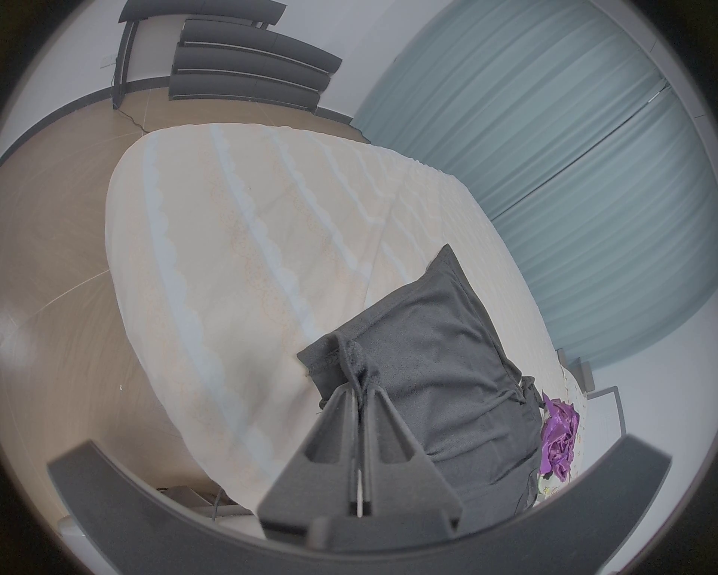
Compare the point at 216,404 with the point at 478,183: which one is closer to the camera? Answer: The point at 216,404
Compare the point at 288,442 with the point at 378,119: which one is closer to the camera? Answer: The point at 288,442
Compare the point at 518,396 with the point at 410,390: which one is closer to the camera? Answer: The point at 410,390
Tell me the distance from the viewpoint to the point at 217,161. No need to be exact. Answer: 15 centimetres
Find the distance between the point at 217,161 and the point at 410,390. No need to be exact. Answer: 29 centimetres
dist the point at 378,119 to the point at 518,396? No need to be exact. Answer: 225 centimetres
